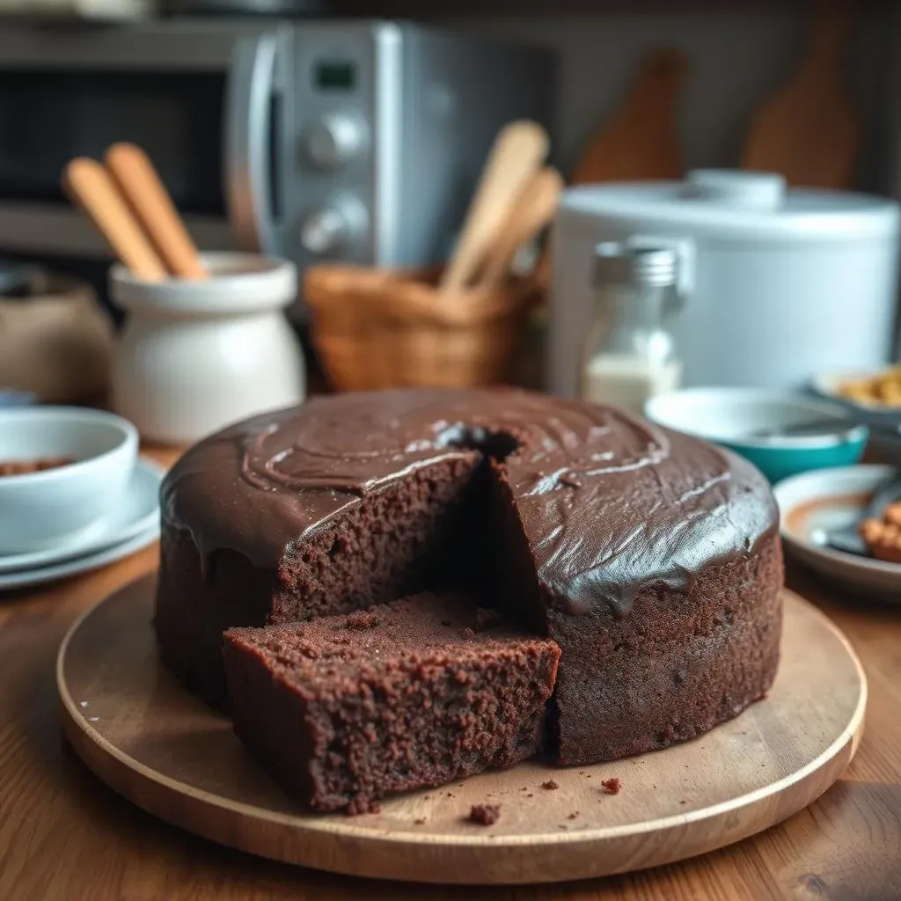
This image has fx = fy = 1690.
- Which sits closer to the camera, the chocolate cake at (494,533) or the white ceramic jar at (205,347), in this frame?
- the chocolate cake
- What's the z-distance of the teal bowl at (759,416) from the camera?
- 88.4 cm
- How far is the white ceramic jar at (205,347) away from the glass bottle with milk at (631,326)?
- 23.4 cm
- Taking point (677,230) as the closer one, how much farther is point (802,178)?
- 20.4 cm
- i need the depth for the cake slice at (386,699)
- 61.3 cm
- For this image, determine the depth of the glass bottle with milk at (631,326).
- 90.8 cm
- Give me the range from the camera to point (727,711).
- 66.5 cm
